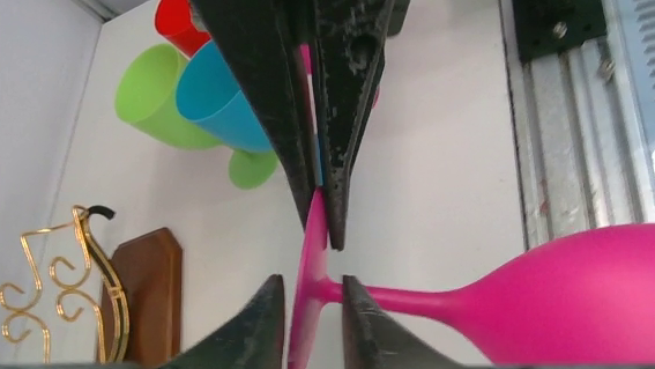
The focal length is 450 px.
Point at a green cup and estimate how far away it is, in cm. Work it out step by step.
Position in the image: (147, 89)
Opposite edges: (139, 56), (175, 146)
Size in the image = sqrt((175 - 139)^2 + (146 - 56)^2) = 97 px
Physical size: about 9.4 cm
Distance from the camera = focal length * physical size / size in the image = 450 * 9.4 / 97 = 43.6 cm
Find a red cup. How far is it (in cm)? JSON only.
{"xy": [172, 21], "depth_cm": 44.2}
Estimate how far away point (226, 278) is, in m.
0.506
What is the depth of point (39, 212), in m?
0.748
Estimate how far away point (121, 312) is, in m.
0.528
